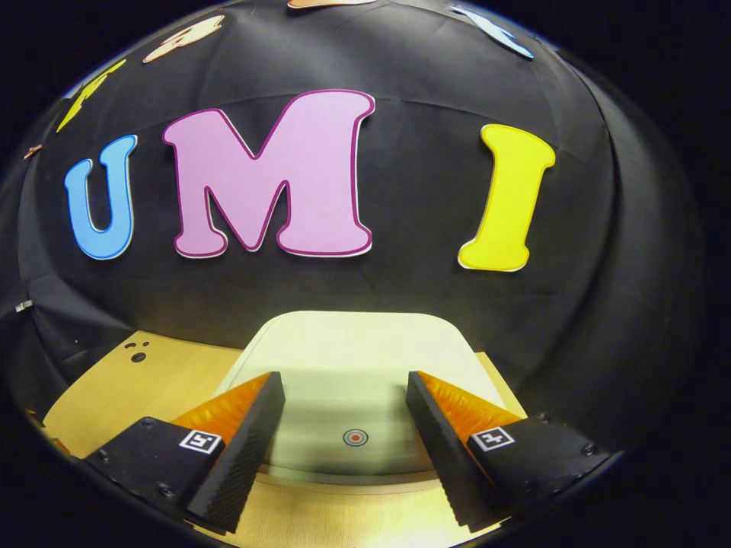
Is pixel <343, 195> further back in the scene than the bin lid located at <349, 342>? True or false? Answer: true
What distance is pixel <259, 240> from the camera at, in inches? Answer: Roughly 14.1in.
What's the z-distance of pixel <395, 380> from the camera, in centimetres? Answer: Depth: 17.2cm.
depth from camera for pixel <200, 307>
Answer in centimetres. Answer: Pixel <200, 307> sits about 44.0cm away.
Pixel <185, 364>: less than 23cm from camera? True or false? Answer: false
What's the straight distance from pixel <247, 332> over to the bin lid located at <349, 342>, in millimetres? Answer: Approximately 375mm.
